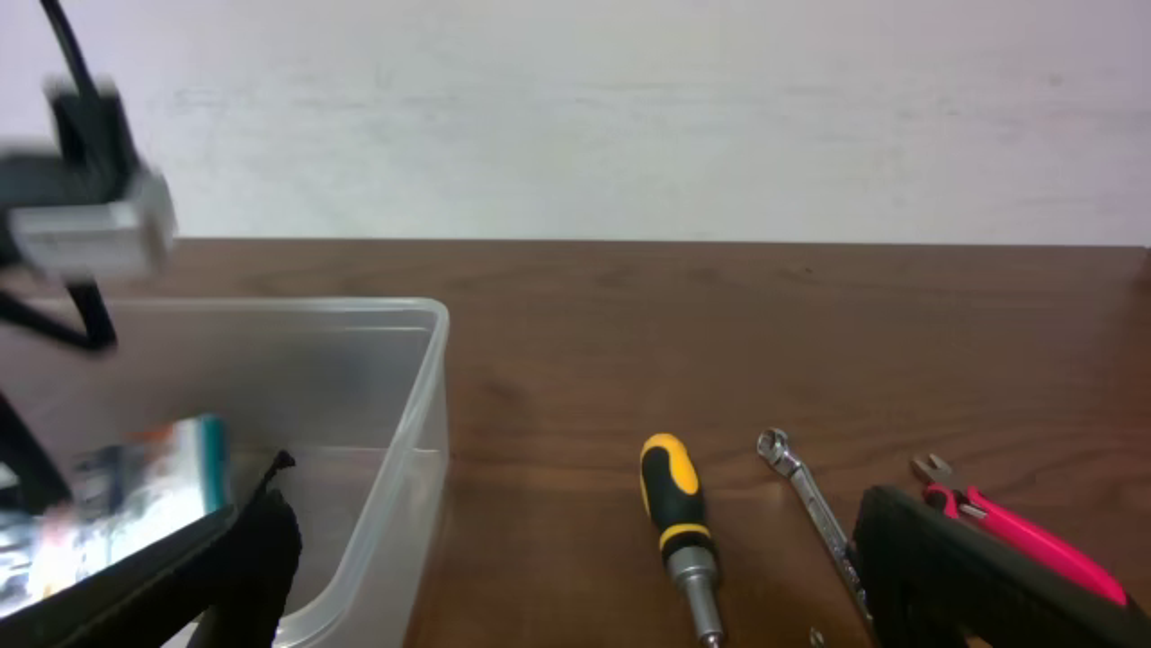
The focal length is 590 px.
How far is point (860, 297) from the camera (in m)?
0.505
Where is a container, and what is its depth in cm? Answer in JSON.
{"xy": [313, 371], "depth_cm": 31.2}
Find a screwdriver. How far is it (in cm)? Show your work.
Position in the image: (669, 479)
Endpoints: (661, 549), (709, 533)
Size in the image = sqrt((709 - 661)**2 + (549 - 533)**2) = 51 px
Real size ~ 2.3 cm
Distance from the camera = focal length * real size / size in the image = 590 * 2.3 / 51 = 26.6 cm
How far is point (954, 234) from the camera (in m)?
0.593
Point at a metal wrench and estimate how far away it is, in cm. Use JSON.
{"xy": [774, 449], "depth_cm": 33.9}
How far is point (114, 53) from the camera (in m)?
0.549
